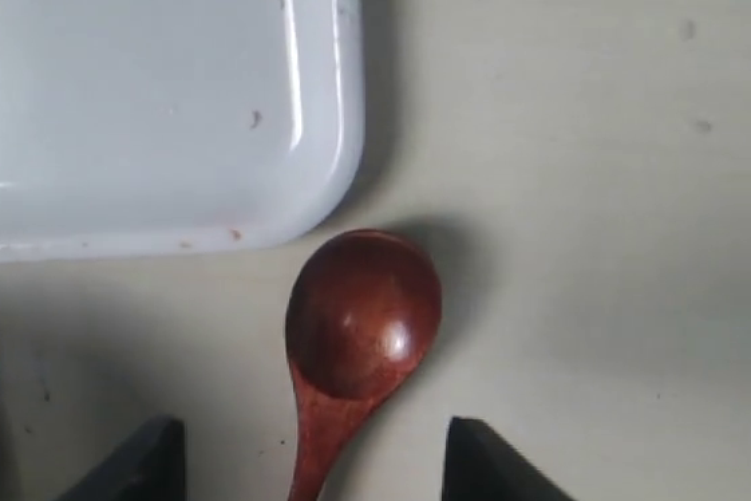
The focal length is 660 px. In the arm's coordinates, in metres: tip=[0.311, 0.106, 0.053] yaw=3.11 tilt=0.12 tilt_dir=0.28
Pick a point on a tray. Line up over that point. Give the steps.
Tray: at (71, 125)
Going straight down, the gripper lands at: (339, 342)
Error right in the image: about -0.075 m
Error up in the image: about 0.047 m
Image right, in the arm's axes = (cos(yaw), sin(yaw)) = (cos(3.11), sin(3.11)) = (-1.000, 0.032)
Image up, in the arm's axes = (-sin(yaw), cos(yaw)) = (-0.032, -1.000)
Move = error right * image right + error up * image up = -0.075 * (-1.000, 0.032) + 0.047 * (-0.032, -1.000) = (0.073, -0.049) m
Target = tip + move = (0.311, 0.106) + (0.073, -0.049) = (0.384, 0.057) m
Distance to move = sqrt(0.073^2 + (-0.049)^2) = 0.088 m
Lined up to begin with (within 0.02 m)? 0.088 >= 0.02, so no
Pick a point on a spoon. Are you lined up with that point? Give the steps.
Spoon: at (366, 299)
Going straight down, the gripper lands at: (339, 342)
Error right in the image: about 0.006 m
Error up in the image: about 0.011 m
Image right, in the arm's axes = (cos(yaw), sin(yaw)) = (cos(3.11), sin(3.11)) = (-1.000, 0.032)
Image up, in the arm's axes = (-sin(yaw), cos(yaw)) = (-0.032, -1.000)
Move = error right * image right + error up * image up = 0.006 * (-1.000, 0.032) + 0.011 * (-0.032, -1.000) = (-0.006, -0.011) m
Target = tip + move = (0.311, 0.106) + (-0.006, -0.011) = (0.305, 0.095) m
Distance to move = sqrt((-0.006)^2 + (-0.011)^2) = 0.013 m
Lined up (within 0.02 m)? 0.013 < 0.02, so yes
